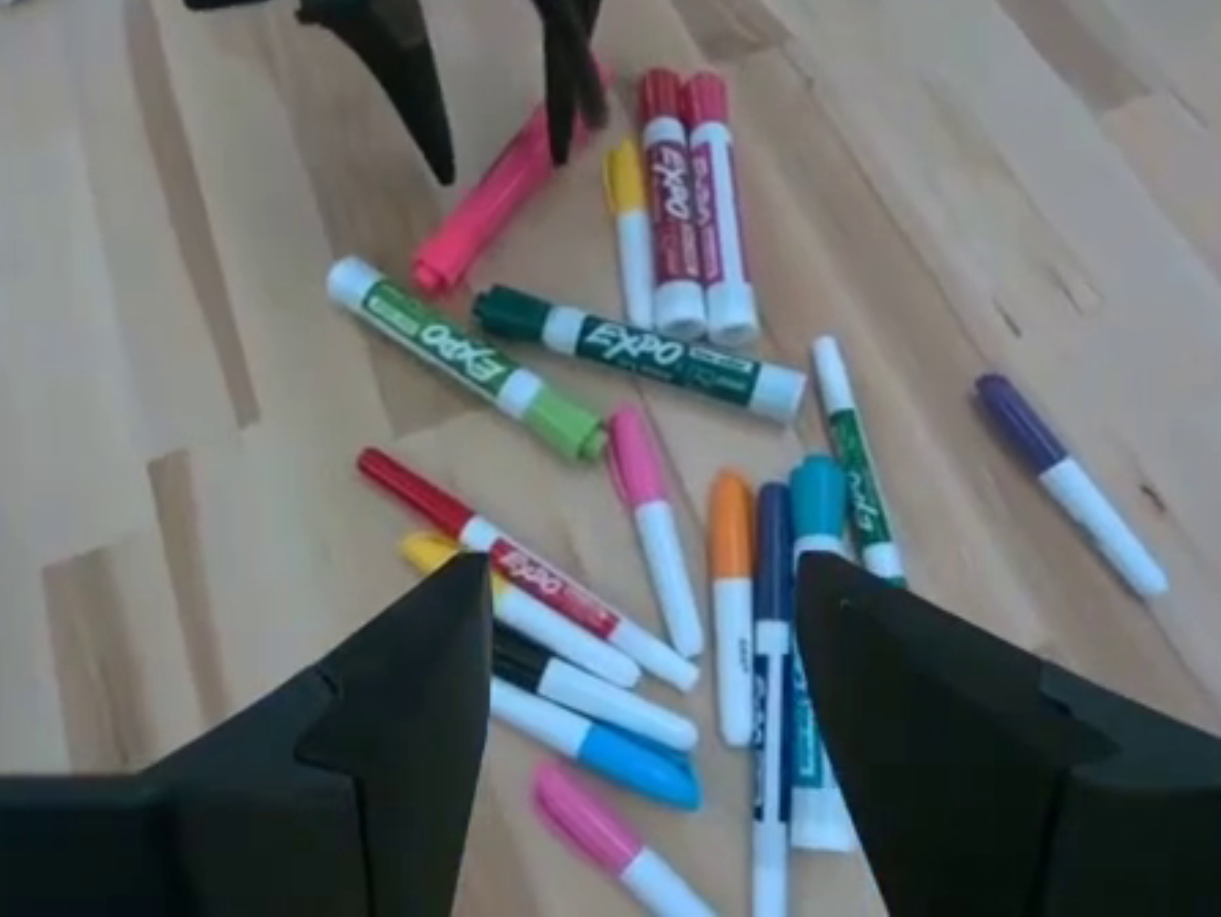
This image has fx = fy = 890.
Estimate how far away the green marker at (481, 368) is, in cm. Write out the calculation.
True size ~ 12.2 cm
Opposite edges: (333, 270), (602, 449)
Apparent size = sqrt((602 - 333)**2 + (449 - 270)**2) = 323 px
Depth = focal length * true size / apparent size = 890 * 12.2 / 323 = 33.6 cm
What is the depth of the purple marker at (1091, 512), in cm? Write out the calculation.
True size ~ 8.9 cm
Opposite edges: (981, 376), (1158, 595)
Apparent size = sqrt((1158 - 981)**2 + (595 - 376)**2) = 282 px
Depth = focal length * true size / apparent size = 890 * 8.9 / 282 = 28.1 cm
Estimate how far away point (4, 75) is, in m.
0.401
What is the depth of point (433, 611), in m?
0.087
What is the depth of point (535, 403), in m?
0.311
